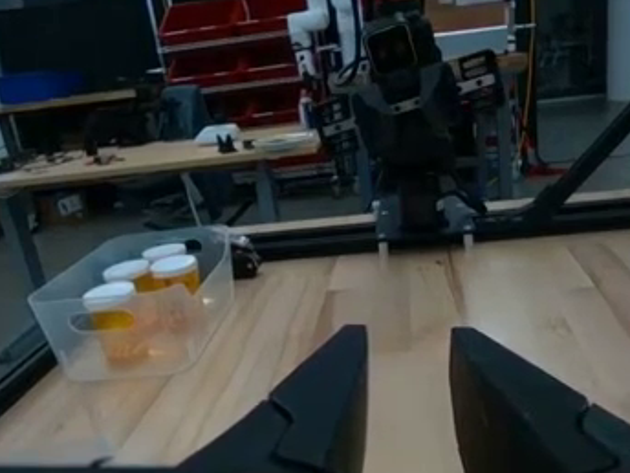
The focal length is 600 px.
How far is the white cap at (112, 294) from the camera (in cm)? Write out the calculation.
True span ≈ 4.3 cm
Edges: (84, 303), (135, 288)
Apparent span = √((135 - 84)² + (303 - 288)²) = 53 px
Distance = focal length · true span / apparent span = 600 · 4.3 / 53 = 48.7 cm
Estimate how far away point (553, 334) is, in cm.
50.8
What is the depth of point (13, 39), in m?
4.711
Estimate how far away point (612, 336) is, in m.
0.495
